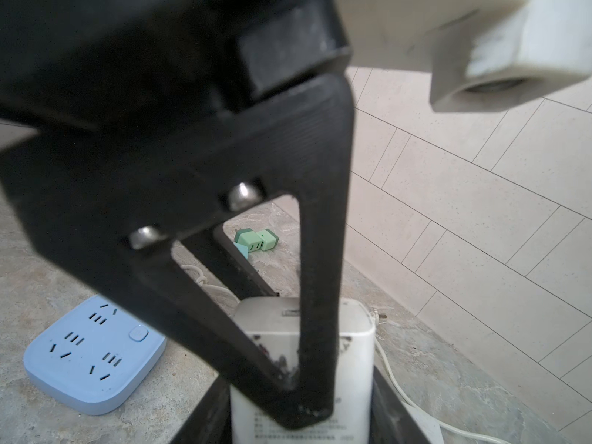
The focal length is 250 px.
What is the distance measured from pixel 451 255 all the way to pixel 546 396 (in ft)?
1.000

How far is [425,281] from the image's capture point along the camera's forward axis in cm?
58.5

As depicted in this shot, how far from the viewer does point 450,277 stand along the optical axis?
21.91 inches

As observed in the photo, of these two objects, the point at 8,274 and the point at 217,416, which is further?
the point at 8,274

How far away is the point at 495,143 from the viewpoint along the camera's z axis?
19.54 inches

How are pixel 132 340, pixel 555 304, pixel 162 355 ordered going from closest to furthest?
pixel 132 340 → pixel 162 355 → pixel 555 304

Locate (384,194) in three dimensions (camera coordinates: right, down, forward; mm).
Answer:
(220, -62, 622)

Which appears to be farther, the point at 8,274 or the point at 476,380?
the point at 476,380

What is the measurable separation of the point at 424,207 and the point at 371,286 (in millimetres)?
218

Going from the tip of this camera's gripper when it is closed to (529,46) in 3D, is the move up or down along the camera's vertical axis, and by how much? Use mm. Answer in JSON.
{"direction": "up", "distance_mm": 95}

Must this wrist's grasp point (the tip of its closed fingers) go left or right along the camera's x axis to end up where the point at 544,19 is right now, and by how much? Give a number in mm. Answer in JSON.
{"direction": "right", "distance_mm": 58}

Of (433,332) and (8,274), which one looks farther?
(433,332)

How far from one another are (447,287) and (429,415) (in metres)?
0.273

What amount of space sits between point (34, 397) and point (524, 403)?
793 millimetres

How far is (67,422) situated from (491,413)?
0.613 metres

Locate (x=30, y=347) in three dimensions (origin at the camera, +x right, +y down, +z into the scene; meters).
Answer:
(-0.245, 0.108, 0.222)

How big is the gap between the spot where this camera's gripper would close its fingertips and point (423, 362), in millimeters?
493

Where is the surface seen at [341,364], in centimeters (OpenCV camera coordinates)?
(1.3, 3.8, 6.9)

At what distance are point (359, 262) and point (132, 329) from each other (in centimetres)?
53.7

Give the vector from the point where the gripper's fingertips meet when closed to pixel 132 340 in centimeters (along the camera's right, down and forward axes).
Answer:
(-17.3, 6.2, 16.5)

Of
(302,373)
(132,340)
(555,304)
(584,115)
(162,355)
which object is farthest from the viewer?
(555,304)

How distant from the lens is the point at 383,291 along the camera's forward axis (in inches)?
24.91

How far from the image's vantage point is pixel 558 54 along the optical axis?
0.210ft

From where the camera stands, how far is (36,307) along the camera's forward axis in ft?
0.926

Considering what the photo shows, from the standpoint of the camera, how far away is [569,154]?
0.441 metres

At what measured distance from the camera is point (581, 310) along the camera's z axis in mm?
447

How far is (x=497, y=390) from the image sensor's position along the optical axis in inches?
19.13
